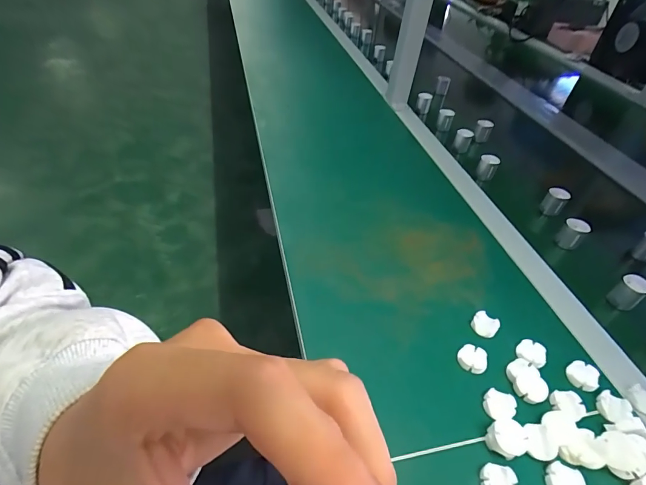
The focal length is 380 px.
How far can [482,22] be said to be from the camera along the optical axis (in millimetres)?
1467

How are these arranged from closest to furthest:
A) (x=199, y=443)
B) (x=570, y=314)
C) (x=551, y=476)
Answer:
1. (x=199, y=443)
2. (x=551, y=476)
3. (x=570, y=314)

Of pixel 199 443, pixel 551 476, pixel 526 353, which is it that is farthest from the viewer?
pixel 526 353

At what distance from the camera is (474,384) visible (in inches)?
14.48

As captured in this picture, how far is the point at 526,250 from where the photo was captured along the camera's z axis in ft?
1.678

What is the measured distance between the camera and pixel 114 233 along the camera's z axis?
4.827ft

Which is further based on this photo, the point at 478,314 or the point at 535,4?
the point at 535,4

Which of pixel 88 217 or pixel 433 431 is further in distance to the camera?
pixel 88 217

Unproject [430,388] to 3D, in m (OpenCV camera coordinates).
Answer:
(0.103, 0.140, 0.365)

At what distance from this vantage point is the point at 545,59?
124.9 centimetres

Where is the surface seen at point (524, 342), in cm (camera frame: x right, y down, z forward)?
(20.9, 10.4, 39.6)

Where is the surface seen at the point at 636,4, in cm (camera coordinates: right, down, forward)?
(85.4, -64.8, 103.7)

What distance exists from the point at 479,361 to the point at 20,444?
356 millimetres

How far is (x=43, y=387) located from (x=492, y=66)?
1621 mm

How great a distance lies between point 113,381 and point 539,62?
153.2 cm

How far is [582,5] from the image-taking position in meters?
1.173

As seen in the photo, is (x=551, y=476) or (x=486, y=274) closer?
(x=551, y=476)

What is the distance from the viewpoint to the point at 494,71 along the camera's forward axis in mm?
1412

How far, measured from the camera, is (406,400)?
0.353m

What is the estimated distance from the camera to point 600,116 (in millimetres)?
1064

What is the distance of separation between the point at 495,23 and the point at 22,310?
173.1 centimetres

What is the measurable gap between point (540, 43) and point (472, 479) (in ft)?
4.623

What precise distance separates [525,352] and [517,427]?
8.7cm
